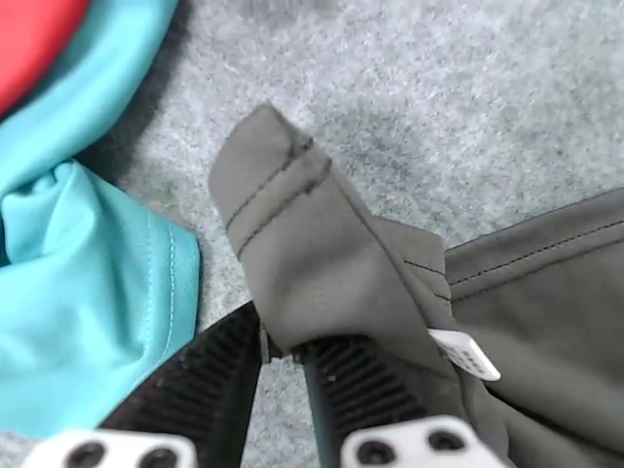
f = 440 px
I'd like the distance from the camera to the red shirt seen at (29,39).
0.117 m

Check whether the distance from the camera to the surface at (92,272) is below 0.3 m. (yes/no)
Yes

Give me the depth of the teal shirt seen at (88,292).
0.121 m

